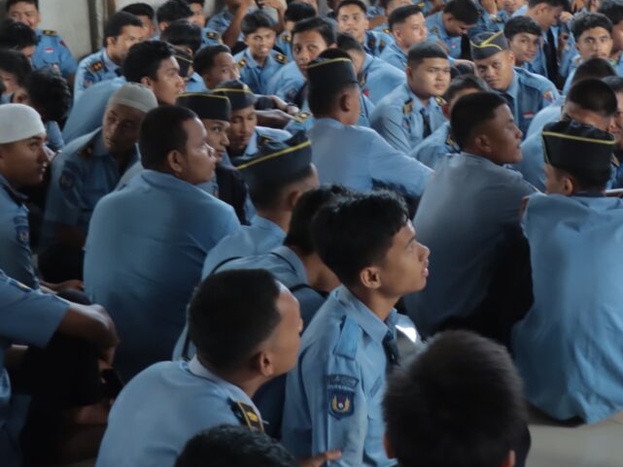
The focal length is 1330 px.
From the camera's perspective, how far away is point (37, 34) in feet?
26.1

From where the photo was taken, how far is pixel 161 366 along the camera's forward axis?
104 inches

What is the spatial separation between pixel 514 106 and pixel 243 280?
380 cm

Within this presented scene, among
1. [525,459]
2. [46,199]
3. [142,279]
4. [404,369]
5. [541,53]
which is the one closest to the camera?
[404,369]

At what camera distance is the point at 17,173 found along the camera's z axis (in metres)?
4.49

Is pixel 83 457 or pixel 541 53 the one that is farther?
pixel 541 53

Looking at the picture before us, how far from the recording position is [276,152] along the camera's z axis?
3655 millimetres

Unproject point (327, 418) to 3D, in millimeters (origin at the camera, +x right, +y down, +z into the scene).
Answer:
(34, 380, 2779)

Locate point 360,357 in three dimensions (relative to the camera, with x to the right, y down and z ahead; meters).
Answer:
(0.10, 0.26, 2.80)

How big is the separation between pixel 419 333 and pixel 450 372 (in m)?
2.09

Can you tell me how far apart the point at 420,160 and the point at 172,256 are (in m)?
1.57

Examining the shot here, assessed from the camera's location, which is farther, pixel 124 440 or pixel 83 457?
pixel 83 457

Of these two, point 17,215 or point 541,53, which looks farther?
point 541,53

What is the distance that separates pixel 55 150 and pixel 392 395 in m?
3.69

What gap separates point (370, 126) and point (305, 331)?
2842 millimetres

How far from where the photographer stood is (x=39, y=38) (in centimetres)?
810

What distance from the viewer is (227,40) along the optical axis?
8681mm

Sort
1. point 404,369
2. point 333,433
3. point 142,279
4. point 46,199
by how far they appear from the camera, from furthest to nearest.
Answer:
point 46,199 → point 142,279 → point 333,433 → point 404,369

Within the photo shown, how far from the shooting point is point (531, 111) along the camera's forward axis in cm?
621

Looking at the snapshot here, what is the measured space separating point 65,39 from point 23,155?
4760 mm

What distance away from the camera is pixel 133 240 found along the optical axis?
3.93 meters

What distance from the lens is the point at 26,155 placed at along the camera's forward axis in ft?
14.6

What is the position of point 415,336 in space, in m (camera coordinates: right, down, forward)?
(0.35, 0.35, 4.49)
